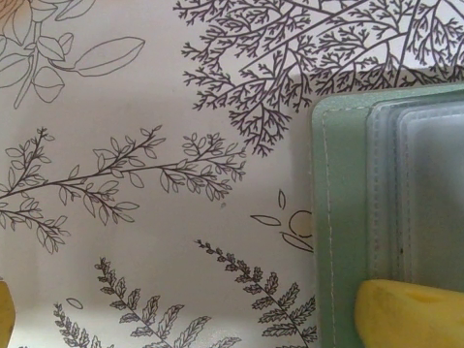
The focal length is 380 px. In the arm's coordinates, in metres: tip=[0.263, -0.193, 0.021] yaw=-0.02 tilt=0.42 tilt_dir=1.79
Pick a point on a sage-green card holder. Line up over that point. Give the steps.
Sage-green card holder: at (402, 156)
Spot straight below the gripper: (201, 282)
Gap right in the picture ≈ 0.049 m
Gap up in the picture ≈ 0.034 m
Picture right, in the arm's axes = (cos(yaw), sin(yaw)) = (cos(-0.02), sin(-0.02)) = (1.000, -0.020)
Picture up, in the arm's axes = (-sin(yaw), cos(yaw)) = (0.020, 1.000)
Move = gap right * picture right + gap up * picture up = 0.049 * (1.000, -0.020) + 0.034 * (0.020, 1.000) = (0.050, 0.033) m
New position = tip + move = (0.263, -0.193) + (0.050, 0.033) = (0.313, -0.160) m
Distance to move = sqrt(0.050^2 + 0.033^2) = 0.060 m
Lined up already (within 0.02 m)? 0.060 >= 0.02, so no
